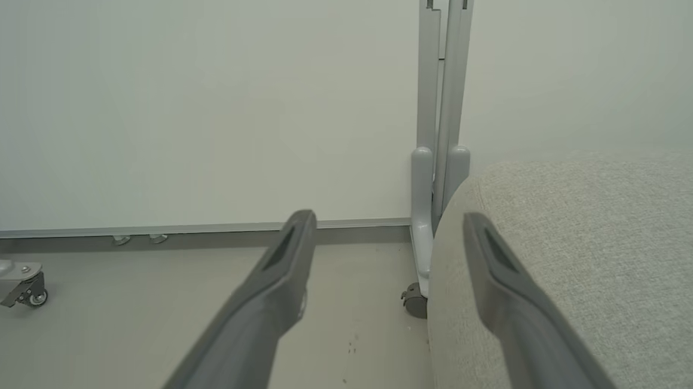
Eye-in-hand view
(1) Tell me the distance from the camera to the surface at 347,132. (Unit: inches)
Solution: 26.1 in
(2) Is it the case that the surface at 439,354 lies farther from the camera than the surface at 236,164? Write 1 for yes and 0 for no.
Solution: 0
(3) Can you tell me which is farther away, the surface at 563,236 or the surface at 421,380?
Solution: The surface at 421,380
